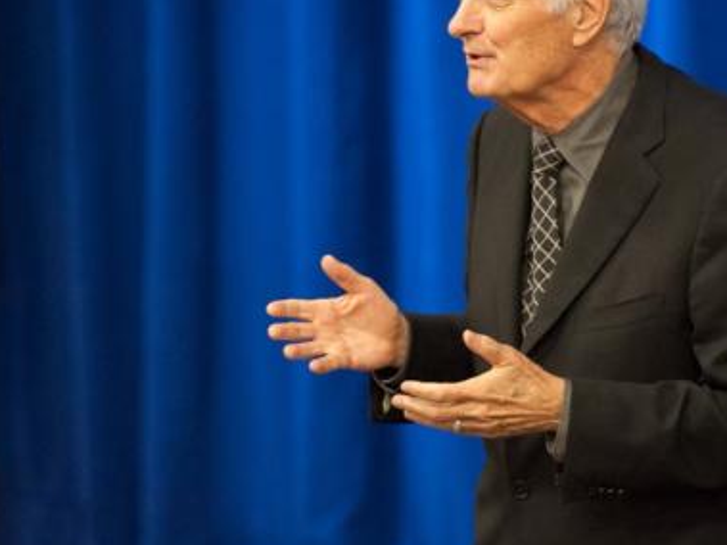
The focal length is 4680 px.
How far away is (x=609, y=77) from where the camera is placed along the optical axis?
546 cm

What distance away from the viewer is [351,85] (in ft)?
33.4

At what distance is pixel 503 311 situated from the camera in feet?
18.2

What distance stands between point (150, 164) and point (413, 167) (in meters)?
0.99

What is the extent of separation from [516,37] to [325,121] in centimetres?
485

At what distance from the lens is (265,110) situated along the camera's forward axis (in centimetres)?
1066

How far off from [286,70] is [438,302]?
0.86m

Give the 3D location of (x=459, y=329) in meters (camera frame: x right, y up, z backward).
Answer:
(0.12, -0.07, -5.77)

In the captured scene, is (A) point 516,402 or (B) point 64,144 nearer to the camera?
(A) point 516,402

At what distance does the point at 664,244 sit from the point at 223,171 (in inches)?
221

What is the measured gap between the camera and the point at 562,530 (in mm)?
5383

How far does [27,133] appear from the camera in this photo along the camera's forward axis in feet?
38.0

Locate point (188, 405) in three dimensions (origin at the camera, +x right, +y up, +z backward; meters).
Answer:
(-0.41, -0.31, -10.96)

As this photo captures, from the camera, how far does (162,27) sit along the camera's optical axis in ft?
35.5

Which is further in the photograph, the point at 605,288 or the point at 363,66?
the point at 363,66

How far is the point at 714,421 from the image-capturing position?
5089mm

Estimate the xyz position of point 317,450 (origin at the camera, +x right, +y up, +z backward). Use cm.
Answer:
(-10, -39, -1034)

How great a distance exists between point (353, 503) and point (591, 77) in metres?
4.90

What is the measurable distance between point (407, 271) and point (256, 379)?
76 centimetres

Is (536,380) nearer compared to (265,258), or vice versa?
(536,380)

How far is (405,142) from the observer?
33.4 ft
